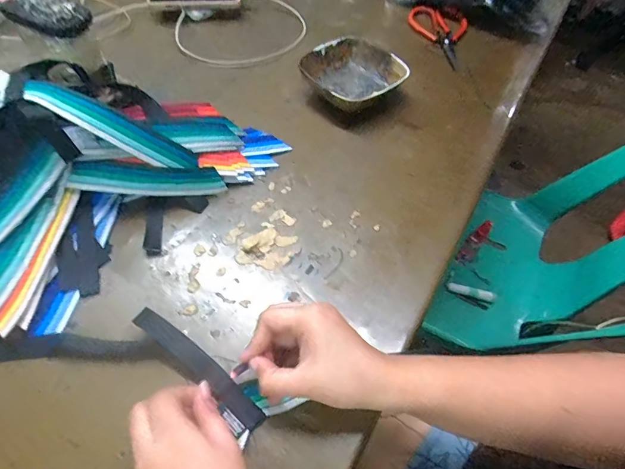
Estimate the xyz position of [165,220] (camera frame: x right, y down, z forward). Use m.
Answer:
(-0.159, -0.015, 0.425)

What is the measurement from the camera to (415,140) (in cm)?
52.4

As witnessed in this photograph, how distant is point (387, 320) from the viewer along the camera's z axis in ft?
1.213

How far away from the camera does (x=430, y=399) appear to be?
0.285m

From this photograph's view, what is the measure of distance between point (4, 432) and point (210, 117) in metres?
0.362

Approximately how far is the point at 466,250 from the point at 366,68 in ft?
1.364

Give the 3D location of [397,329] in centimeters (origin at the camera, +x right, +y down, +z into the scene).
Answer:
(7.9, 8.8, 36.4)

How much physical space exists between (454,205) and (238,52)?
45.7 cm

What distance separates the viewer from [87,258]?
1.276ft

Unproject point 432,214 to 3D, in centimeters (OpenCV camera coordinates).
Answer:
(13.6, -2.3, 44.3)

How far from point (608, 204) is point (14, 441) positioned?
1.664m

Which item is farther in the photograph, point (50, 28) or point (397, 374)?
point (50, 28)

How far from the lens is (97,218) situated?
406mm

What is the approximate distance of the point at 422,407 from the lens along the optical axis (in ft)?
0.936

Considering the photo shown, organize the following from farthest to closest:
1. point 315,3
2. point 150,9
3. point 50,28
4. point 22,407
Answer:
1. point 315,3
2. point 150,9
3. point 50,28
4. point 22,407

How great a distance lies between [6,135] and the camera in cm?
35.9

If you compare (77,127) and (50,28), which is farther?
(50,28)

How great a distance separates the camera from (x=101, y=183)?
0.399 metres

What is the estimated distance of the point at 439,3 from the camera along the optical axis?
0.699 meters

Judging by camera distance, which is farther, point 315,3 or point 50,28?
point 315,3

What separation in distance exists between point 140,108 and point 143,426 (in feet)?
1.065

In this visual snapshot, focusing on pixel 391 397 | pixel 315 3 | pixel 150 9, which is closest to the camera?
pixel 391 397

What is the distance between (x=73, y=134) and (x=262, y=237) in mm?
202
